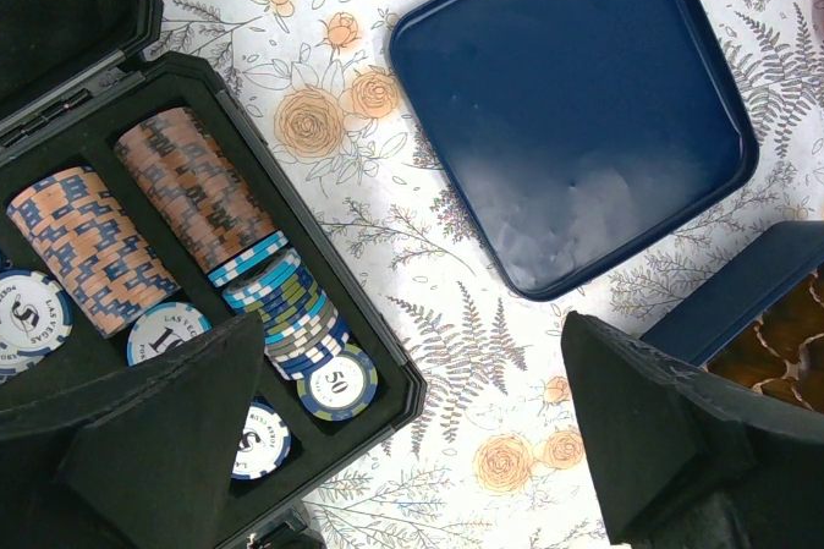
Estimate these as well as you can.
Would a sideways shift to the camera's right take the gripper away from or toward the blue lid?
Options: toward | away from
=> toward
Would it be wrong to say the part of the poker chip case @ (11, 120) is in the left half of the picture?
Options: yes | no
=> no
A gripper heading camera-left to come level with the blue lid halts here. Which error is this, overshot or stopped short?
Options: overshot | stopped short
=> overshot
